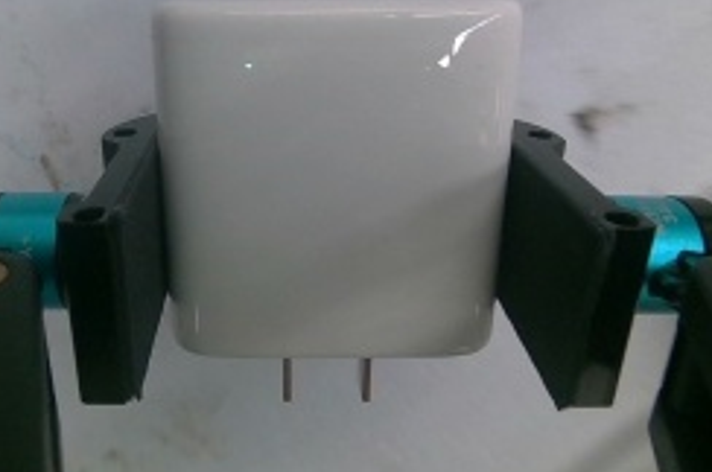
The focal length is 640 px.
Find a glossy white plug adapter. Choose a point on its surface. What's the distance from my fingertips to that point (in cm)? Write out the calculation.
Where the fingertips would meet: pixel (322, 199), depth ≈ 11.4 cm
Glossy white plug adapter: pixel (334, 100), depth ≈ 8.7 cm
Ahead = object depth - fingertip depth = 8.7 - 11.4 = -2.7 cm
Right of the fingertips ≈ -0.1 cm
Down from the fingertips ≈ -1.5 cm
Straight-line distance = √(ahead² + right² + down²) = √((-2.7)² + (-0.1)² + (-1.5)²) = 3.1 cm
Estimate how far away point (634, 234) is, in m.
0.07
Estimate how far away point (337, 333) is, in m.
0.10
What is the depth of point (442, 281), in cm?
9.4
